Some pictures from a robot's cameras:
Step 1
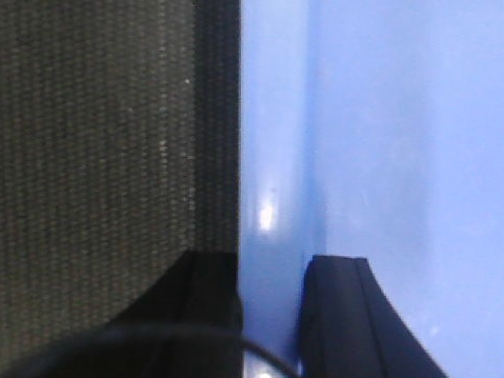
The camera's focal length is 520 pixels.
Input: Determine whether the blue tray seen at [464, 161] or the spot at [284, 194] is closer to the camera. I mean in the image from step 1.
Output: spot at [284, 194]
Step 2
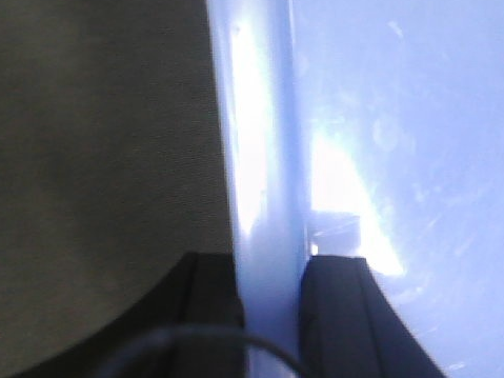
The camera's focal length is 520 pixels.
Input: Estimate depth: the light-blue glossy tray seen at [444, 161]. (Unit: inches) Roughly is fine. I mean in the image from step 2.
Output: 6
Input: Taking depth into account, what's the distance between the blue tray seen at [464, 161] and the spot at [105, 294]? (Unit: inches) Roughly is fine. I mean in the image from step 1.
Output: 4
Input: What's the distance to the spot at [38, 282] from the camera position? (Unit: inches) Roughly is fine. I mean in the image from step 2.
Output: 11
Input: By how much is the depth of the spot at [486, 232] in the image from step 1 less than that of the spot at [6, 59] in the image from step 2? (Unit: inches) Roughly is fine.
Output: 5
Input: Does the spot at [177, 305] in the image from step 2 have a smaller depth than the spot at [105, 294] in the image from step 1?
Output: yep
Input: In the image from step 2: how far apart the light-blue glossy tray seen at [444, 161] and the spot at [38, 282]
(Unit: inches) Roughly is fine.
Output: 9
